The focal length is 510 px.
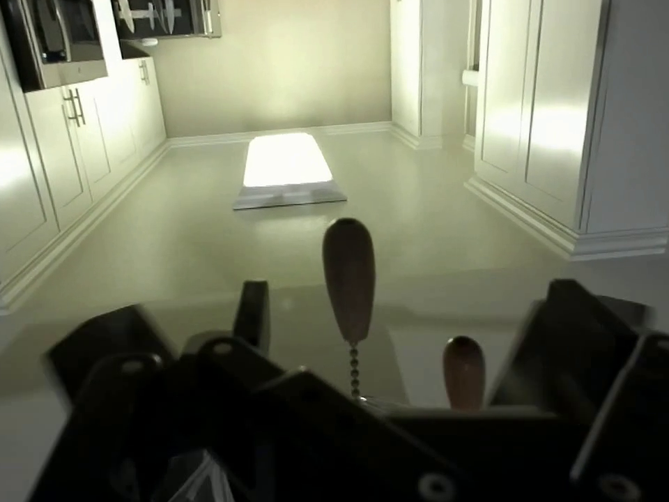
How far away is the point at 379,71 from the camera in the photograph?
4.629 meters

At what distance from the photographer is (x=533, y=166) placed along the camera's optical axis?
7.374 ft

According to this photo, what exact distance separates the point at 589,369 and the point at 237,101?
4.723 m

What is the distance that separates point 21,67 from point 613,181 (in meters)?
2.205

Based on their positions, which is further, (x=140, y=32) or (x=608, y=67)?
(x=140, y=32)

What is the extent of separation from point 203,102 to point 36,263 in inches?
117.68

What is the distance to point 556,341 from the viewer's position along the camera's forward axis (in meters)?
0.155

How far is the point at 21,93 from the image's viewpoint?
73.81 inches

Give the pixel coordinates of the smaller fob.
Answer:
(464,369)

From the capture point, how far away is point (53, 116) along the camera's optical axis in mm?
2152

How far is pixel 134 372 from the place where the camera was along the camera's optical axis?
0.104 metres

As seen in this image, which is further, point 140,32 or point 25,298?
point 140,32

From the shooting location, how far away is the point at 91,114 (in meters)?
2.639

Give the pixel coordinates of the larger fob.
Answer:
(349, 279)

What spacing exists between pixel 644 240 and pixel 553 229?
0.311m

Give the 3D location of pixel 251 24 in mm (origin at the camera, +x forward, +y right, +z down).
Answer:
(4338, -706, -1934)

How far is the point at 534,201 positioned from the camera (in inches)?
89.32

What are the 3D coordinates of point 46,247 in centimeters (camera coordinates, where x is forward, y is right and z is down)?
(196.2, -112.9, -1.5)

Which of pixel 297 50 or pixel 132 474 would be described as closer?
pixel 132 474
